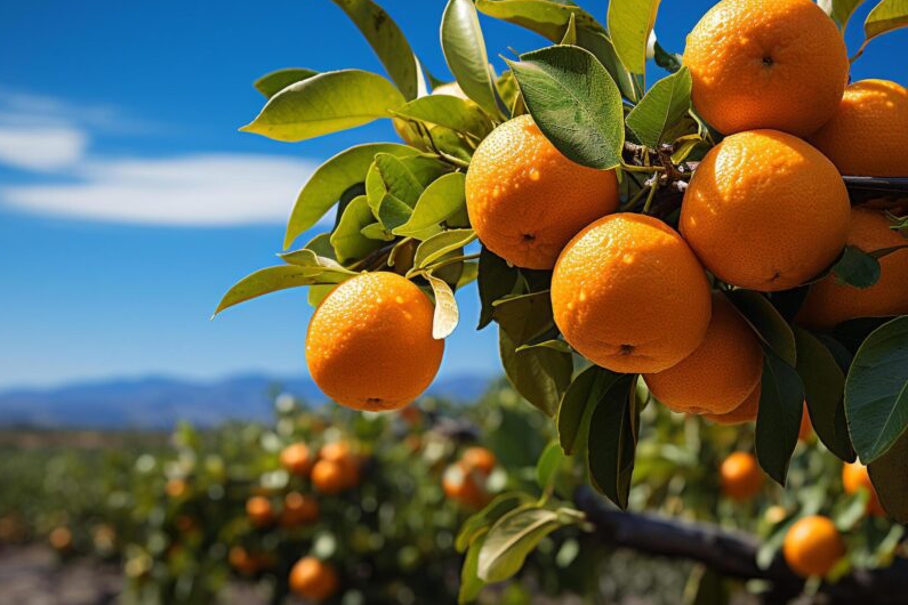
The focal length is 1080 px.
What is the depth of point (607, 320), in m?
0.450
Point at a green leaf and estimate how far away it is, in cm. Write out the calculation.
Position in the image: (326, 106)
Endpoints: (240, 128), (398, 90)
Span in pixels = sqrt((398 - 240)^2 + (128 - 90)^2) = 163 px
Real span ≈ 8.4 cm
Depth = focal length * real span / span in pixels = 1080 * 8.4 / 163 = 55.7 cm
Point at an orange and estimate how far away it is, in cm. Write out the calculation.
Position in the image: (765, 211)
Endpoints: (684, 196), (848, 225)
Span in pixels = sqrt((848 - 684)^2 + (225 - 196)^2) = 167 px
Real span ≈ 6.9 cm
Depth = focal length * real span / span in pixels = 1080 * 6.9 / 167 = 44.6 cm
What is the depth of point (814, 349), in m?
0.491
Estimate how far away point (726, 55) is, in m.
0.473
